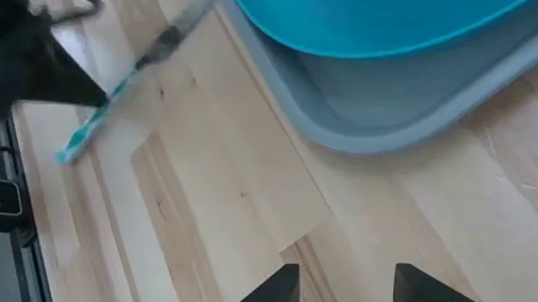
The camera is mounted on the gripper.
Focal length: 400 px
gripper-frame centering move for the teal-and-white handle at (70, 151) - left 24 centimeters, then down 3 centimeters
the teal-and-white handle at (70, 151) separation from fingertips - 38 centimeters
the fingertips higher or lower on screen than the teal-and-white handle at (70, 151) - lower
